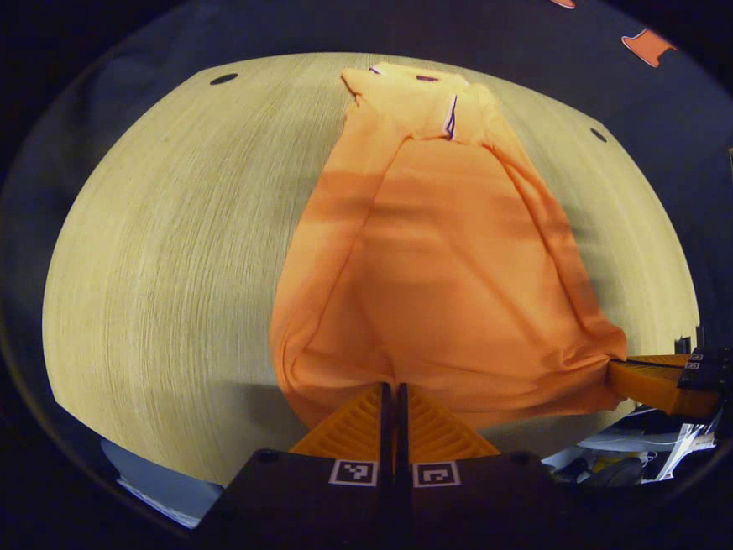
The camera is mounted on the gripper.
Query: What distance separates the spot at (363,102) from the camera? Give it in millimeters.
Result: Roughly 295 millimetres.
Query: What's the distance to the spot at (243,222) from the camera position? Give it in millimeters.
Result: The depth is 208 millimetres.
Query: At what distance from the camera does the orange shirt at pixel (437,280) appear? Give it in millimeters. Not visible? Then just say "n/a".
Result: I'd say 197 millimetres.
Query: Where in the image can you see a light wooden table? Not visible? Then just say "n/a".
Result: (176,264)
